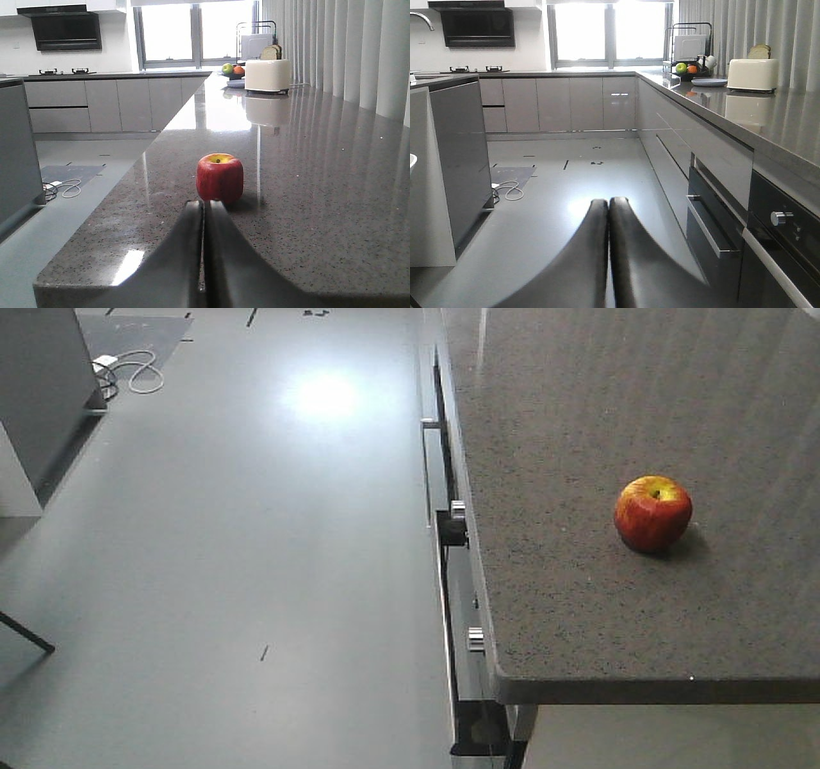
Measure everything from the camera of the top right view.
**please estimate depth for the kitchen floor seen at column 558, row 193**
244cm.

**dist the spot at column 587, row 206 to the kitchen floor seen at column 558, row 193?**
33cm.

**So how far away from us is the spot at column 587, row 206 in this picture?**
221cm.

**Find the distance between the spot at column 741, row 54 and the spot at column 429, row 118.**
206cm.

**The spot at column 680, row 54 is how far from the camera?**
302cm.

**what depth is the spot at column 741, row 54 at**
233cm.

**Please give distance of the spot at column 680, row 54 from the spot at column 721, row 172.**
217cm.

**Which is farther out, the spot at column 429, row 118 or the spot at column 721, row 172?**
The spot at column 429, row 118.

